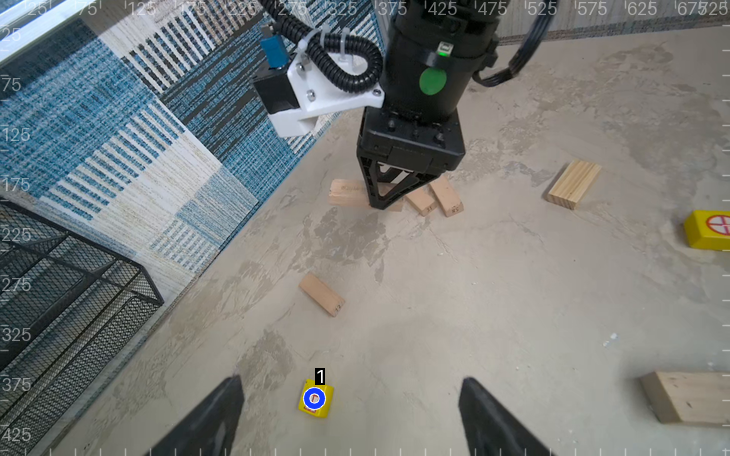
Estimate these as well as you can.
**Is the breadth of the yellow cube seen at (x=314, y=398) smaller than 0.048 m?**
yes

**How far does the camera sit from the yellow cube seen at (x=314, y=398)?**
0.284 m

